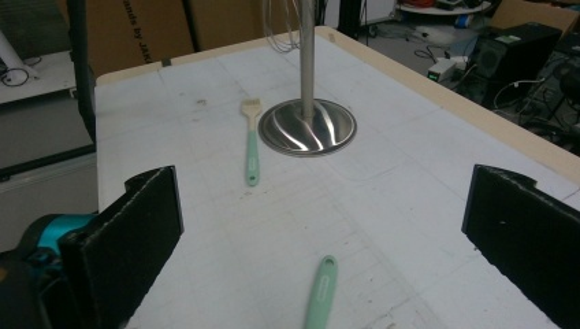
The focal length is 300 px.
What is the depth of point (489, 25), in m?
2.256
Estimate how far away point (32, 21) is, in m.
2.132
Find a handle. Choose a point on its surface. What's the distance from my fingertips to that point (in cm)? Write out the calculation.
Where the fingertips would meet: pixel (313, 181), depth ≈ 11.2 cm
Handle: pixel (324, 283), depth ≈ 26.2 cm
Forward = object depth - fingertip depth = 26.2 - 11.2 = 15.0 cm
Right of the fingertips ≈ 2.2 cm
Down from the fingertips ≈ 9.9 cm
Straight-line distance = √(forward² + right² + down²) = √(15.0² + 2.2² + 9.9²) = 18.1 cm
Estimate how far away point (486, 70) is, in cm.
146.6
